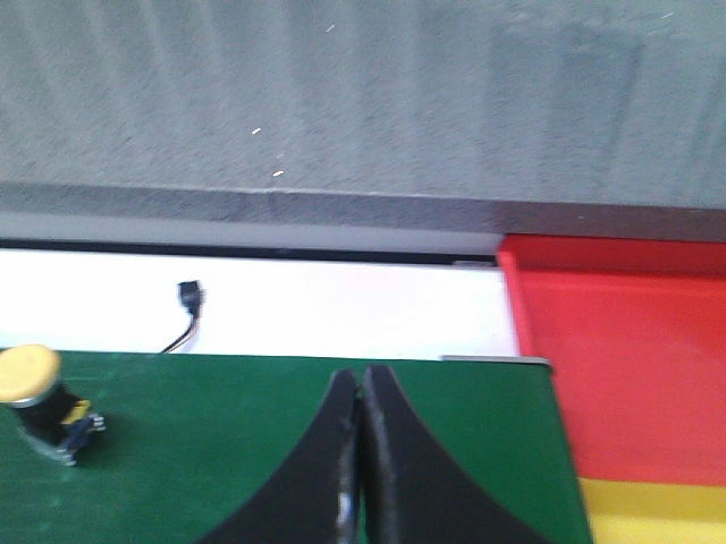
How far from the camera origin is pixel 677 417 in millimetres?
434

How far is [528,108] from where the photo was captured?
61.1cm

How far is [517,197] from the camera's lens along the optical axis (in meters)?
0.494

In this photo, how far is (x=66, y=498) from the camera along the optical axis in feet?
1.071

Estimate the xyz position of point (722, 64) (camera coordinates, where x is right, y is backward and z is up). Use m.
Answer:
(0.444, -0.690, 0.239)

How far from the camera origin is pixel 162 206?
1.731 feet

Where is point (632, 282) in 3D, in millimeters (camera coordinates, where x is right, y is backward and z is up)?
(263, -542, -23)

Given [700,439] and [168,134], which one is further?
[168,134]

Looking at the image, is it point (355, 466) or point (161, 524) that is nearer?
point (355, 466)

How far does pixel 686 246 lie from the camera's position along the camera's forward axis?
52.9 centimetres

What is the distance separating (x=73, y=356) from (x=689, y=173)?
539 millimetres

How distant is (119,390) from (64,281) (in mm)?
233

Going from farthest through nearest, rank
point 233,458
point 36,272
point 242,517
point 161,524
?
1. point 36,272
2. point 233,458
3. point 161,524
4. point 242,517

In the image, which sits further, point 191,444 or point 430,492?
point 191,444

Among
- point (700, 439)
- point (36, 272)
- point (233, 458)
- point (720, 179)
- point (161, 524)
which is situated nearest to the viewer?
point (161, 524)

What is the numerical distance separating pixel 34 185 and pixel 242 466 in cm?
35.3

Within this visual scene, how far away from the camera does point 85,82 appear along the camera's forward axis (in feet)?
2.190

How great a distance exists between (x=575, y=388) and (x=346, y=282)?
0.740 ft

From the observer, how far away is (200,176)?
20.54 inches

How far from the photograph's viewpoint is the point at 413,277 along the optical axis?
0.554m

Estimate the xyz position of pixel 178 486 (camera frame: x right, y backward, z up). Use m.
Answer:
(-0.106, -0.331, -0.134)

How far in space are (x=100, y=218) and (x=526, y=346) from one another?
0.420 meters

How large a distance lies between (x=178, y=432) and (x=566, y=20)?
2.460 feet
